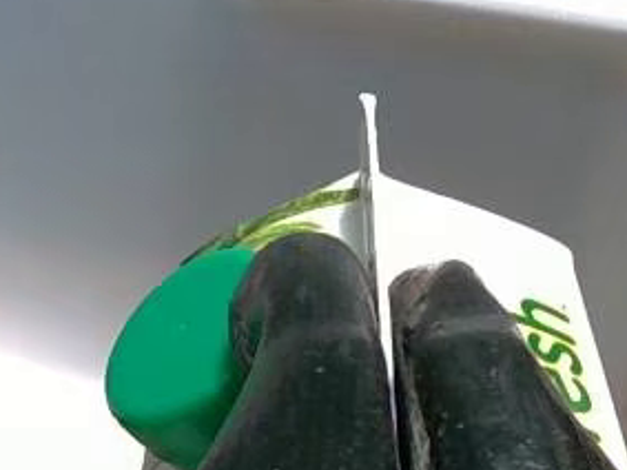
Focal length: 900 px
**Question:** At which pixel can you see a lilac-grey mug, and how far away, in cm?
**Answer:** Lilac-grey mug not visible

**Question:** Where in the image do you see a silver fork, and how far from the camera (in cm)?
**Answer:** No silver fork visible

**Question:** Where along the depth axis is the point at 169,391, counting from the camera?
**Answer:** 10.2 cm

